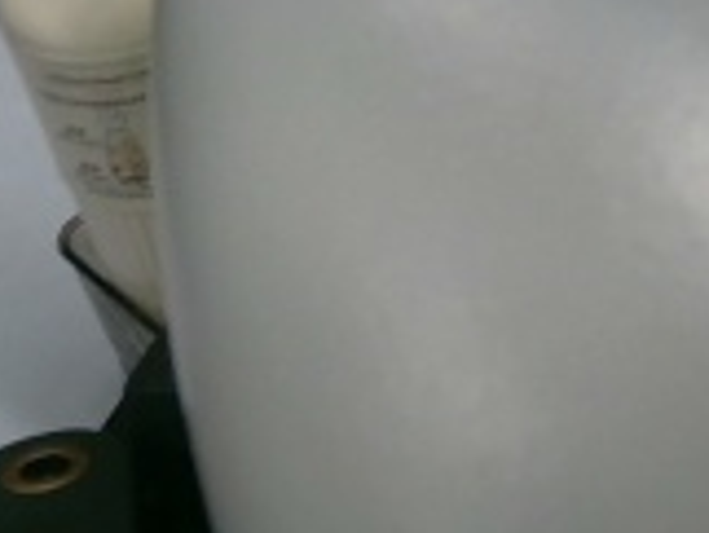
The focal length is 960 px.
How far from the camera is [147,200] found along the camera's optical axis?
0.268 m

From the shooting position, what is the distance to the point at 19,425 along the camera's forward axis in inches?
14.44

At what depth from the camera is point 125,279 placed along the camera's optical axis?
30.1cm

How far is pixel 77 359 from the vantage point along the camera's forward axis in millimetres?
383

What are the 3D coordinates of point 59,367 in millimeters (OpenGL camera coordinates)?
(-110, -38, -381)

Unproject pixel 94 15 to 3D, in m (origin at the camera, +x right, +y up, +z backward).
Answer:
(-0.059, 0.058, -0.227)

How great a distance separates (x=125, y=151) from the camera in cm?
25.3

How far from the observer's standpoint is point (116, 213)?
273 millimetres

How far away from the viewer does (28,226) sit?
1.402 ft

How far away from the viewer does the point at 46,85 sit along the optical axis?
242 mm

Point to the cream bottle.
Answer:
(94, 37)
